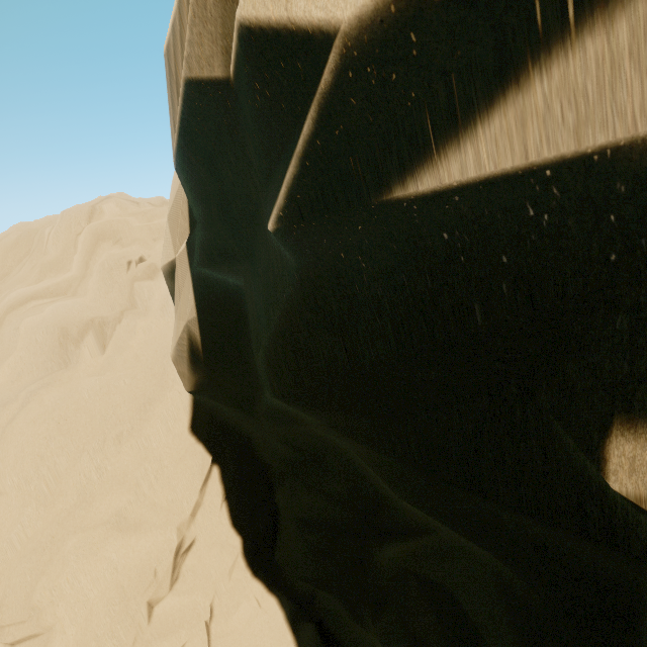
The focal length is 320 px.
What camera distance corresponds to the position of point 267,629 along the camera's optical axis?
760 centimetres

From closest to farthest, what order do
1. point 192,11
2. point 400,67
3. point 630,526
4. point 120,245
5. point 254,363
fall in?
point 400,67 → point 630,526 → point 192,11 → point 254,363 → point 120,245

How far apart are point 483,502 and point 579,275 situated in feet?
4.76

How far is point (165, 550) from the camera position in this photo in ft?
22.1

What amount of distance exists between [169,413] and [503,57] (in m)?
8.41

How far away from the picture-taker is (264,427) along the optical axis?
587cm

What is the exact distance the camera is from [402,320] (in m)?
1.34

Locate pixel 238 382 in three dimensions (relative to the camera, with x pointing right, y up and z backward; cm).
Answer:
(-134, -93, -508)

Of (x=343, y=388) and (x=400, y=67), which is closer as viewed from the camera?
(x=400, y=67)

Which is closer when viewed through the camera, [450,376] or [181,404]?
[450,376]

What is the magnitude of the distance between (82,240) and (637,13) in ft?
39.1

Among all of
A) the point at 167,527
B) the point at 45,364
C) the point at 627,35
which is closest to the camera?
the point at 627,35

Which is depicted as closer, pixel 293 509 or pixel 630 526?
pixel 630 526

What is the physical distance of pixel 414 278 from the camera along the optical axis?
1.21m

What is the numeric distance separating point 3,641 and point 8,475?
9.25 ft

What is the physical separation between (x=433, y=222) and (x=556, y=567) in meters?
1.95

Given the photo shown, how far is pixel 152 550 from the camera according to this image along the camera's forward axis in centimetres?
664

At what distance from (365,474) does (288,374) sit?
9.24ft

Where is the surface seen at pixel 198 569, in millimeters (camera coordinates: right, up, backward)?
(-2910, -5737, -7539)

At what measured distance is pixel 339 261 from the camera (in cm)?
141

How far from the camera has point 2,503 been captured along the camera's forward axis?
21.6ft

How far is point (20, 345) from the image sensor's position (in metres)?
7.82

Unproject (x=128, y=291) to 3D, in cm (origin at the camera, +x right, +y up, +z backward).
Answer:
(-528, 86, -878)
